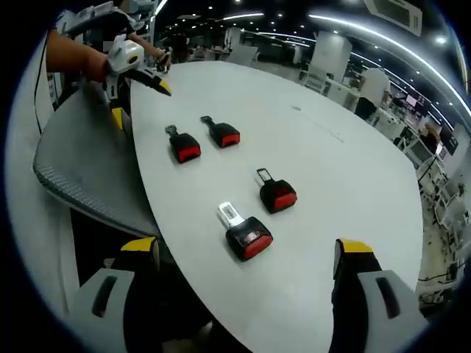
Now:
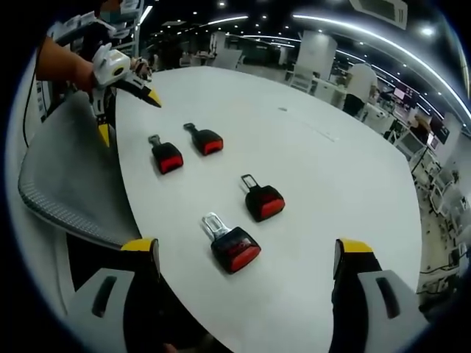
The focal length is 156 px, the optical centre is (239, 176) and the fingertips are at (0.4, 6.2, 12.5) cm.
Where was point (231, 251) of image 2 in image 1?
[245, 239]
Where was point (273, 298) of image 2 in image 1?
[282, 290]
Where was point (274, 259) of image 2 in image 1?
[285, 250]
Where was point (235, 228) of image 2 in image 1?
[250, 217]
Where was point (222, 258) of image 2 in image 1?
[236, 246]
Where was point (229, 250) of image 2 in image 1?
[243, 238]
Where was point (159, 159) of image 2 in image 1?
[177, 148]
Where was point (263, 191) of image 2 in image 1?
[277, 185]
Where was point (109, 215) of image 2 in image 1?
[124, 199]
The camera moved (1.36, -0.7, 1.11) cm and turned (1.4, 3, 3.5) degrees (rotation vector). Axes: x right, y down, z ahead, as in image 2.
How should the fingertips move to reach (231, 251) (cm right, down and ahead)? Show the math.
Same point in image 1: (245, 239)
Lens distortion: too large to triangulate
Estimated depth ≈ 17.4 cm
Right of the camera ≈ -0.9 cm
Down from the camera ≈ 9.2 cm
Offset = (right, down, depth) − fingertips = (-0.9, 9.2, 17.4) − (0.4, 6.2, 12.5) = (-1.3, 3.0, 4.9) cm
Between the fingers? no
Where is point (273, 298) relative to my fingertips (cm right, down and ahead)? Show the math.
Same point in image 1: (282, 290)
Lens distortion: too large to triangulate
Estimated depth ≈ 15.2 cm
Right of the camera ≈ 4.4 cm
Down from the camera ≈ 15.9 cm
Offset = (right, down, depth) − fingertips = (4.4, 15.9, 15.2) − (0.4, 6.2, 12.5) = (4.0, 9.7, 2.7) cm
Between the fingers? no
